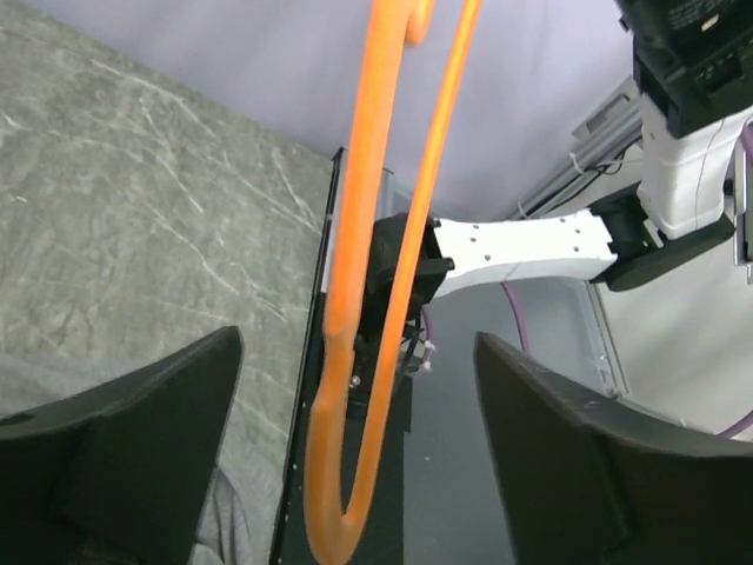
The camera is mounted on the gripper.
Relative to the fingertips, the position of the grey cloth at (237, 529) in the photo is lower.
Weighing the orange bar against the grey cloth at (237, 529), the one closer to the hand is the orange bar.
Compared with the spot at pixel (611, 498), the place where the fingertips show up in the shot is higher.
